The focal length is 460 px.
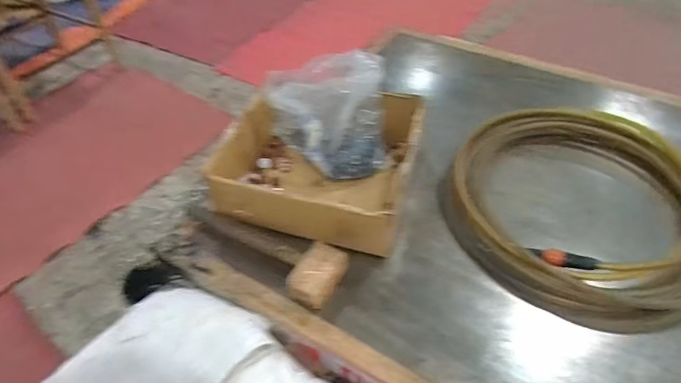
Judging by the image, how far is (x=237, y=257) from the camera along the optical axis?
2.485 feet

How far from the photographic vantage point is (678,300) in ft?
2.18

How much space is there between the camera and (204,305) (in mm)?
690

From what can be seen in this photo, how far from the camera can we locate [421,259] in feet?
2.43

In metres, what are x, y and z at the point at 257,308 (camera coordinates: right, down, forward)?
(-0.127, 0.180, 0.710)

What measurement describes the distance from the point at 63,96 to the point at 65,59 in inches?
8.95

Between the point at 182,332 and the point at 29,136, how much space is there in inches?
73.17

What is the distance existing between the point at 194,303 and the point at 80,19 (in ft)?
7.47

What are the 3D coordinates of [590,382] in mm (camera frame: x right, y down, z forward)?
(328, 251, 607)

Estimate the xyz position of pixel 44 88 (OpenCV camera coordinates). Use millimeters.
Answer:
(-1406, -492, 2197)

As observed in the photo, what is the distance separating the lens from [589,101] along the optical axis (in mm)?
1115

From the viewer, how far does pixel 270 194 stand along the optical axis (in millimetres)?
734

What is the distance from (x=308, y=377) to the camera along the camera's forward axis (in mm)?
647

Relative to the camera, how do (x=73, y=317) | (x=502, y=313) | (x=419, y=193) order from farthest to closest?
(x=73, y=317) → (x=419, y=193) → (x=502, y=313)

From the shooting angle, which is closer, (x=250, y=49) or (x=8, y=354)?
(x=8, y=354)

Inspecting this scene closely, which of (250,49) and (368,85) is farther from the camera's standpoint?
(250,49)

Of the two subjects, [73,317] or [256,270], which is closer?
[256,270]

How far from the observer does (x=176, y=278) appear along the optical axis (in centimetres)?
79.5

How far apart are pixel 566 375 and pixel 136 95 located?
218.9cm

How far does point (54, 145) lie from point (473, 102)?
1.85m

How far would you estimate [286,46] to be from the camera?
2167mm

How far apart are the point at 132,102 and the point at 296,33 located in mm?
860

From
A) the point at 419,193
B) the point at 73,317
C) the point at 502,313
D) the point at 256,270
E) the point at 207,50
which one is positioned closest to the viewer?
the point at 502,313
